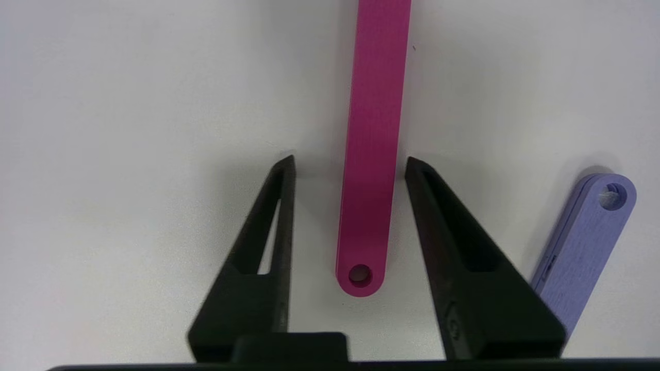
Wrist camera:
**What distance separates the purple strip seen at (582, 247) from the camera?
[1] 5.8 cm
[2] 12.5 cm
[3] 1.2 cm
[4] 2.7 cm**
2

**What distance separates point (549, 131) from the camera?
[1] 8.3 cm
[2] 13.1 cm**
2

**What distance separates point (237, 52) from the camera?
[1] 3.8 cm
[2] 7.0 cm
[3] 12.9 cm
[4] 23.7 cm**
3

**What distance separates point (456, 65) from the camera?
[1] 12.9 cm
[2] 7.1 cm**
1

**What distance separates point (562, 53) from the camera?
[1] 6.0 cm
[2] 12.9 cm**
2

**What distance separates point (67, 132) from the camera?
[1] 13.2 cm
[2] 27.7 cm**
1

